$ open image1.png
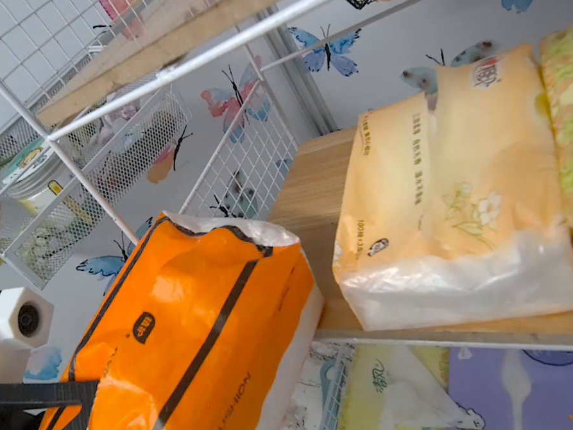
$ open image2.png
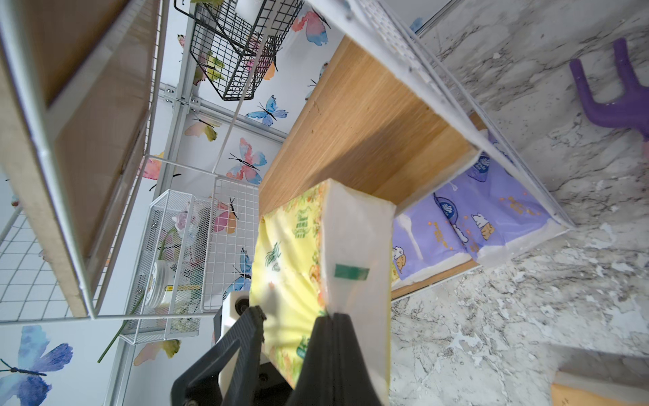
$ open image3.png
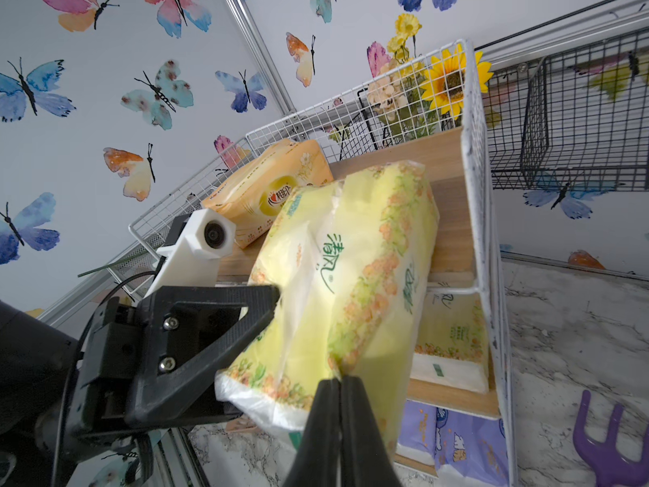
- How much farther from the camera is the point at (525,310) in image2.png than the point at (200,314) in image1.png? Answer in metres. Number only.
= 0.107
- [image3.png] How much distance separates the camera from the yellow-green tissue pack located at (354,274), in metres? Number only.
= 0.117
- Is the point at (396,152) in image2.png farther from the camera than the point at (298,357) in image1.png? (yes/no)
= No.
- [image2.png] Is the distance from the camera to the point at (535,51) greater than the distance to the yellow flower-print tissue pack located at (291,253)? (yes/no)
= Yes.
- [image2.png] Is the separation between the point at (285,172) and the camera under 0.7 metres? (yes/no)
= Yes.
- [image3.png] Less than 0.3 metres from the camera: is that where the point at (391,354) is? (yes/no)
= Yes.
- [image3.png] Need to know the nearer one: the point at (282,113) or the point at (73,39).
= point at (73,39)
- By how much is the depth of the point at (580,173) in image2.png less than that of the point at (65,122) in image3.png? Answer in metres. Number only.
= 0.268
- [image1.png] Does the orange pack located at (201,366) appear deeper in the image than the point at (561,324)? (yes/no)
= No.
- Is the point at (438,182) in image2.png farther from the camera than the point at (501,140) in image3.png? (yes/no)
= No.
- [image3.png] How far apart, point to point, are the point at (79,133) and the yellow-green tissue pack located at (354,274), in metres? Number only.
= 0.681
